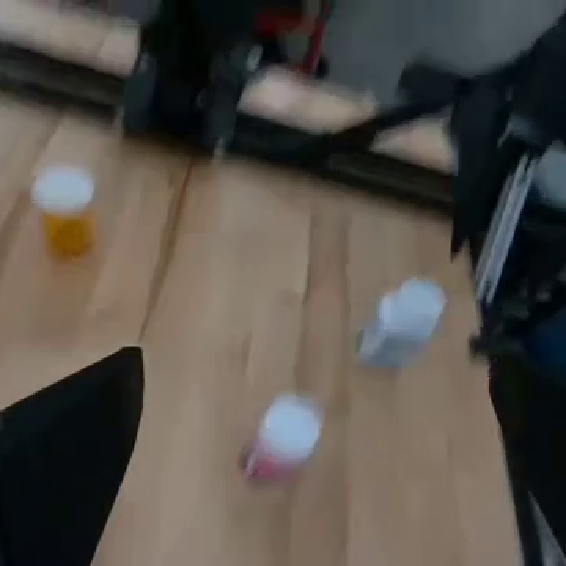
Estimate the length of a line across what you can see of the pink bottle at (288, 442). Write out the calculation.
Actual size ~ 3.9 cm
Edges: (257, 428), (312, 454)
Size in pixels = sqrt((312 - 257)**2 + (454 - 428)**2) = 61 px
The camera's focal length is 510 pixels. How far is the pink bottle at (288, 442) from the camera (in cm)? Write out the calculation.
Depth = focal length * actual size / size in pixels = 510 * 3.9 / 61 = 32.6 cm
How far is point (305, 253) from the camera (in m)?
0.53
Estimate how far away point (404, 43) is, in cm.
274.0
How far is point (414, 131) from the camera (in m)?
0.70
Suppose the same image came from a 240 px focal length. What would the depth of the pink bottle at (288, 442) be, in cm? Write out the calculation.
Depth = focal length * actual size / size in pixels = 240 * 3.9 / 61 = 15.3 cm
